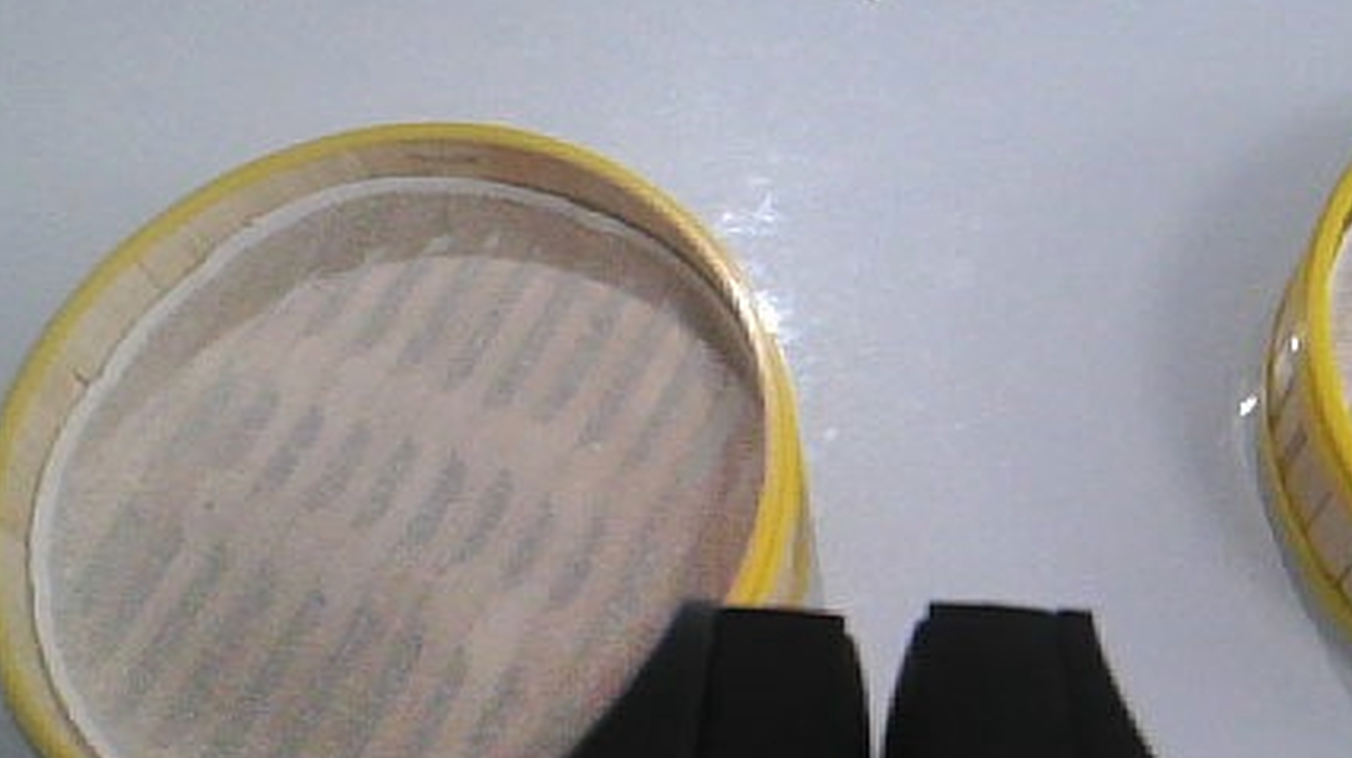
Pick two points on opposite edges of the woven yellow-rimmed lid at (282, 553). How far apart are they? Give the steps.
Real span ≈ 21.6 cm
Edges: (33, 738), (709, 238)
Span in pixels = √((709 − 33)² + (738 − 238)²) = 841 px
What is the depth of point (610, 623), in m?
0.44
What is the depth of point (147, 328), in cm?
47.0
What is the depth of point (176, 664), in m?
0.43
